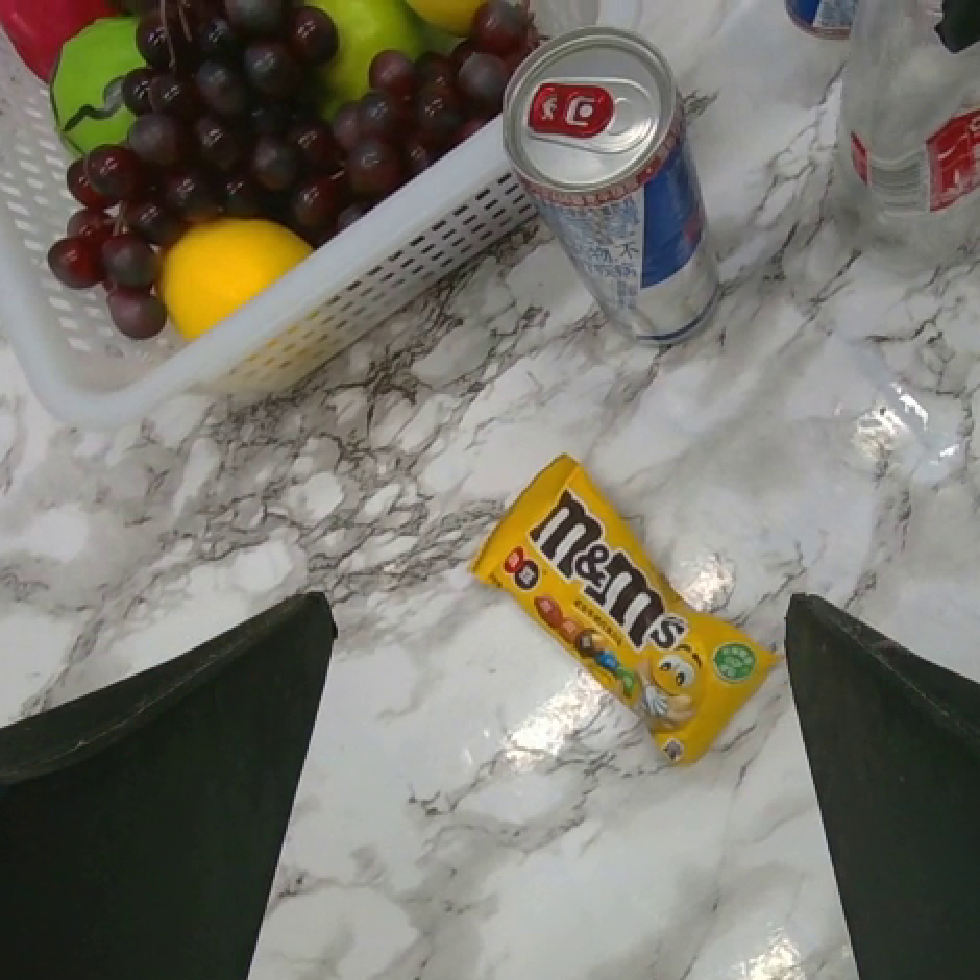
Suppose the image is mirrored across its vertical midline. Is the yellow fruit @ (x=224, y=261) then right or left of centre?
Right

Hit the bottle @ (x=939, y=124) sideways toward the nearest side edge of the frame. Which way is that, right or left?
Right

If the yellow fruit @ (x=224, y=261) tows the bottle @ (x=939, y=124) behind it, which way is the pair heading in the image, right or left?
Left

